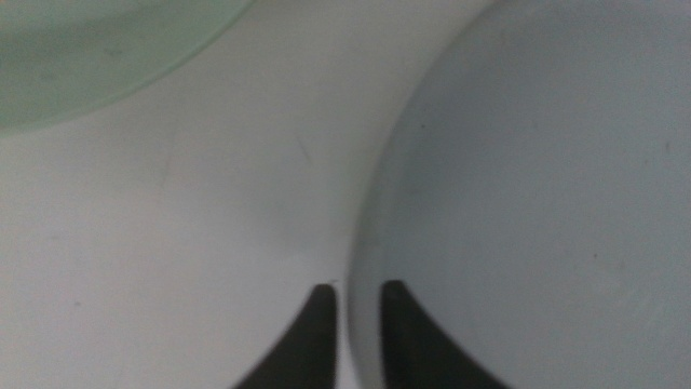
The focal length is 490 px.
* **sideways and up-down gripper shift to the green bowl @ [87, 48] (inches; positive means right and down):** [-2.6, -2.4]
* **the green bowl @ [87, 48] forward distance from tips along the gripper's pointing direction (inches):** 1.0
